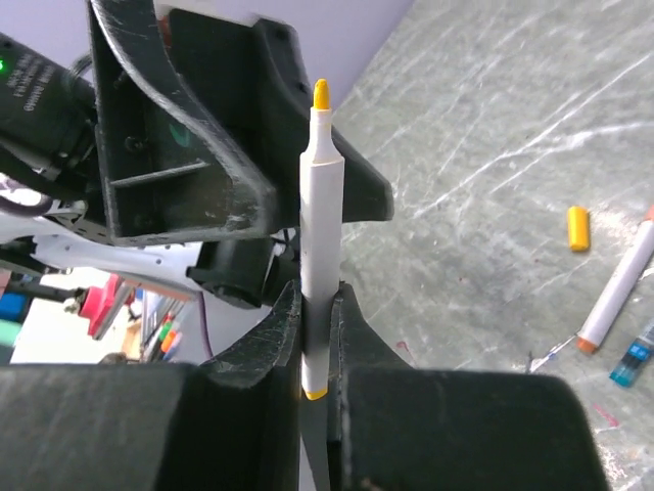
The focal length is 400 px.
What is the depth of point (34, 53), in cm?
20.5
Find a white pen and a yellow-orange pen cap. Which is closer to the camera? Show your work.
White pen: pixel (314, 226), depth: about 11.1 cm
Yellow-orange pen cap: pixel (579, 228), depth: about 28.7 cm
Depths: 11.1 < 28.7
Closer to the camera: white pen
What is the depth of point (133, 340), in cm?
228.4
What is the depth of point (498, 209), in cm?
35.5
